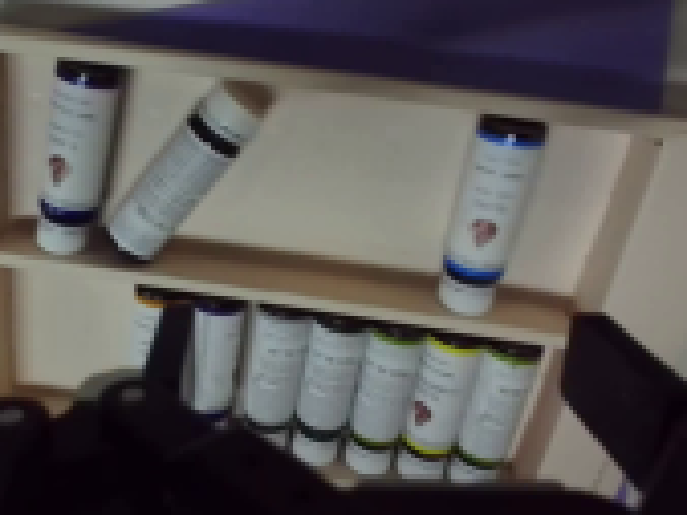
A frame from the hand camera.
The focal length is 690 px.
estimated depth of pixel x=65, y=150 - 25 cm.
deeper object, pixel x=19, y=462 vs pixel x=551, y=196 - Pixel x=551, y=196.
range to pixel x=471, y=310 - 28 cm.
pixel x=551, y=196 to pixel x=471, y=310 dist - 5 cm.
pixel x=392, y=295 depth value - 28 cm.
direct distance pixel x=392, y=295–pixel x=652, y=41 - 13 cm.
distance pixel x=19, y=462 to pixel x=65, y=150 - 18 cm.
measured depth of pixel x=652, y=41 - 26 cm.
